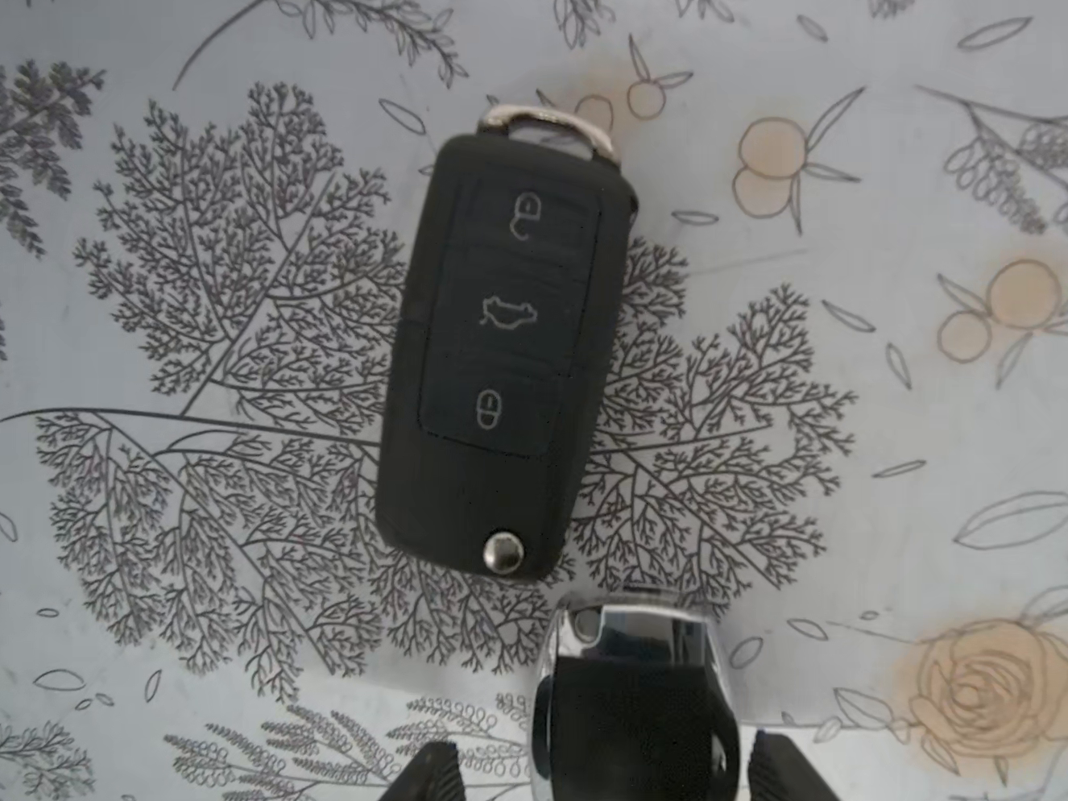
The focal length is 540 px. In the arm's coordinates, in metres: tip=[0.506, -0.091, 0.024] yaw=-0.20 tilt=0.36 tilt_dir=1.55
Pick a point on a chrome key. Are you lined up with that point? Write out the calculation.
Chrome key: pixel (639, 720)
Where the gripper would land: (597, 760)
Error right in the image ≈ 0.007 m
Error up in the image ≈ 0.013 m
Image right, in the arm's axes = (cos(yaw), sin(yaw)) = (cos(-0.20), sin(-0.20)) = (0.980, -0.199)
Image up, in the arm's axes = (-sin(yaw), cos(yaw)) = (0.199, 0.980)
Move = error right * image right + error up * image up = 0.007 * (0.980, -0.199) + 0.013 * (0.199, 0.980) = (0.009, 0.011) m
Goal = tip + move = (0.506, -0.091) + (0.009, 0.011) = (0.515, -0.080) m
Distance to move = sqrt(0.009^2 + 0.011^2) = 0.014 m
Lined up (within 0.02 m)? 0.014 < 0.02, so yes
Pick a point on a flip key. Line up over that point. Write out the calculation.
Flip key: pixel (501, 351)
Where the gripper would land: (597, 760)
Error right in the image ≈ -0.013 m
Error up in the image ≈ 0.066 m
Image right, in the arm's axes = (cos(yaw), sin(yaw)) = (cos(-0.20), sin(-0.20)) = (0.980, -0.199)
Image up, in the arm's axes = (-sin(yaw), cos(yaw)) = (0.199, 0.980)
Move = error right * image right + error up * image up = -0.013 * (0.980, -0.199) + 0.066 * (0.199, 0.980) = (0.000, 0.067) m
Goal = tip + move = (0.506, -0.091) + (0.000, 0.067) = (0.506, -0.024) m
Distance to move = sqrt(0.000^2 + 0.067^2) = 0.067 m
Lined up before moving (within 0.02 m)? 0.067 >= 0.02, so no
